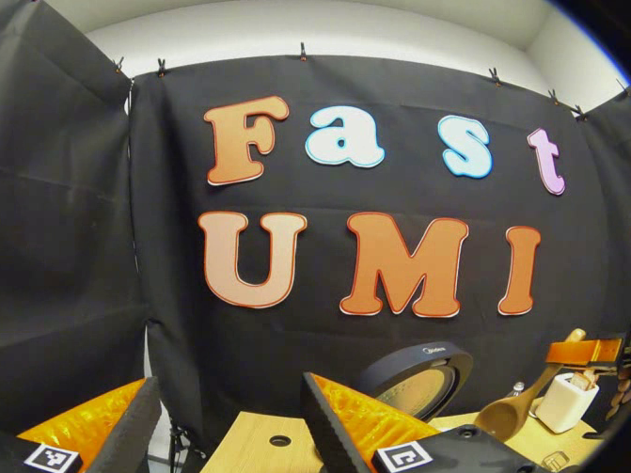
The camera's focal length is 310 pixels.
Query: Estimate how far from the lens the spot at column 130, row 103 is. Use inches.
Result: Approximately 35.6in.
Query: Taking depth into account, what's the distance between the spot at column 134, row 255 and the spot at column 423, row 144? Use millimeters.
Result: Approximately 1034mm.
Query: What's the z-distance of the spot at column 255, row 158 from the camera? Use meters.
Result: Approximately 0.888m.
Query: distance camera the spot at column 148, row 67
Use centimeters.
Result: Approximately 93.1cm.
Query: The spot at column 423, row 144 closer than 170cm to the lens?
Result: Yes.
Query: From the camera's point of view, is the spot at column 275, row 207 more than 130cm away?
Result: No.
